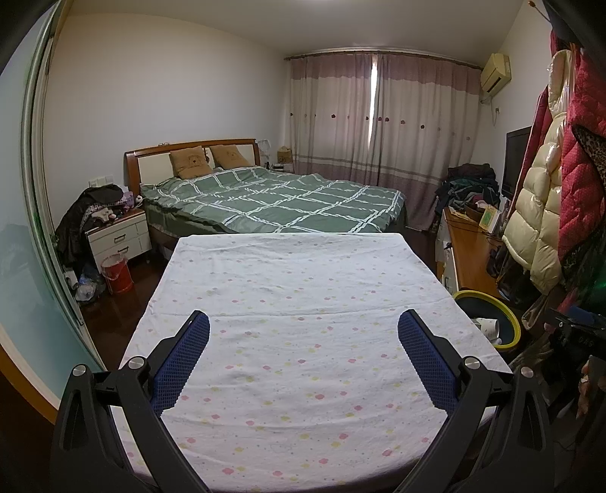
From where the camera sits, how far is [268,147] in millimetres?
3381

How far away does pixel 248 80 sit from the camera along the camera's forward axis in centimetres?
257.2

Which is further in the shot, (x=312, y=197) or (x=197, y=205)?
(x=312, y=197)

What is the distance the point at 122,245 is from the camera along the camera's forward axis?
1499 millimetres

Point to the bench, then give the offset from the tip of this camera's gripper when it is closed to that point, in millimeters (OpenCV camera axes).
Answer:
(295,266), offset (-12, 1, 391)

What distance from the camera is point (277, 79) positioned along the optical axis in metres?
2.99

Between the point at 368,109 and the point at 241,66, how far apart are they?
186.7 centimetres

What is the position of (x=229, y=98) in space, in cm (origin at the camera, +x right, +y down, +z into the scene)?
(-93.1, -195.5, 245.7)

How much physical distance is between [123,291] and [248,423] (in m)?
1.74

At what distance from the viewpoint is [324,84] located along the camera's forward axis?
9.367ft

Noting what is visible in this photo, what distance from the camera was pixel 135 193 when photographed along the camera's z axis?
69.05 inches

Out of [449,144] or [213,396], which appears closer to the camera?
[213,396]

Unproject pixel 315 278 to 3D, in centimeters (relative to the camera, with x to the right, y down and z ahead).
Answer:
(2.8, 5.8, 48.3)

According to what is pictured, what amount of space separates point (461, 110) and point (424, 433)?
11.154 feet

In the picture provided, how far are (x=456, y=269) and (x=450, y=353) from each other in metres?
1.10

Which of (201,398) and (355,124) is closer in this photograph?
(201,398)

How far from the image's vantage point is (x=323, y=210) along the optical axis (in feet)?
4.92

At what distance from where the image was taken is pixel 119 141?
1.51m
